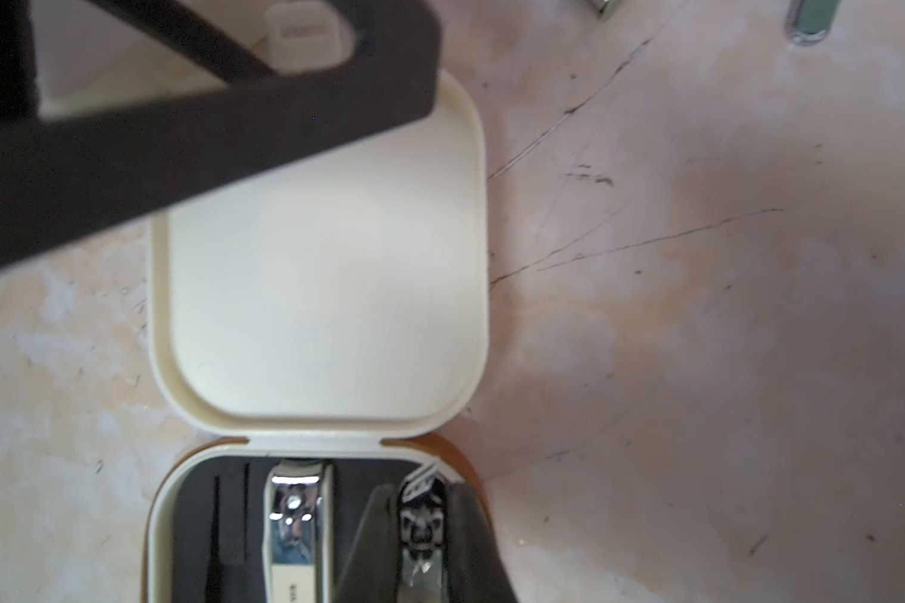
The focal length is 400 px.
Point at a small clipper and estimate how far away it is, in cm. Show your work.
Pixel: (297, 494)
Endpoints: (264, 559), (331, 559)
Apparent size = 331 - 264 = 67 px
True size: about 2.2 cm
Depth = focal length * true size / apparent size = 400 * 2.2 / 67 = 13.1 cm
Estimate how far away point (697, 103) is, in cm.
13.9
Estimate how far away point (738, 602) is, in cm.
12.8
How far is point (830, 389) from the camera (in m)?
0.130
